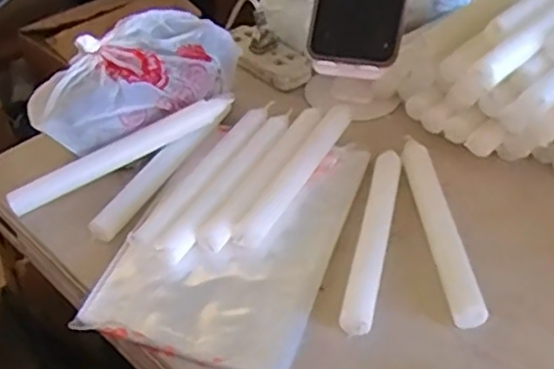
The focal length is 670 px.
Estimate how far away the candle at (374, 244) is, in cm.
50.8
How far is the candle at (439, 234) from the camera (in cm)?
51.3
